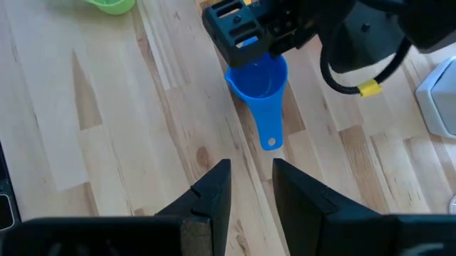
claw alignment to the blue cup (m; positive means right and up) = [+0.02, +0.01]
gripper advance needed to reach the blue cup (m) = 0.22
